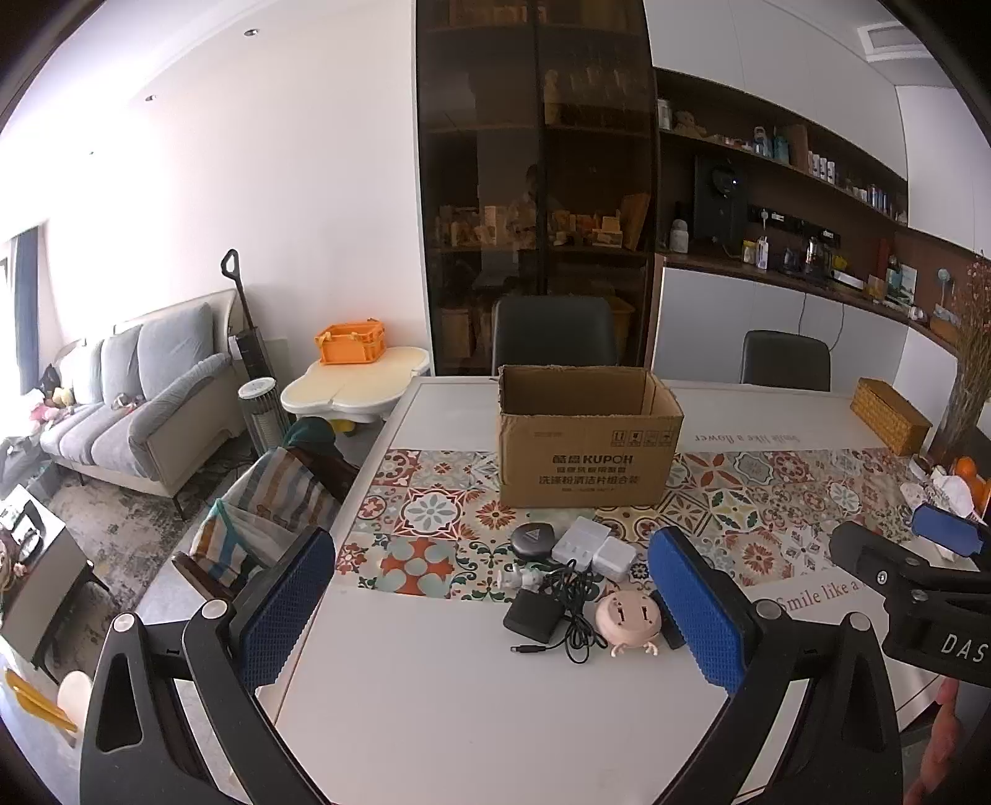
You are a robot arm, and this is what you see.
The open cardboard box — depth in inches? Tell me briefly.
Estimated at 17.5 in.

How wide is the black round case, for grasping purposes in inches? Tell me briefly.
Roughly 2.2 in.

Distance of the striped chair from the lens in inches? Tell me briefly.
Depth: 19.5 in.

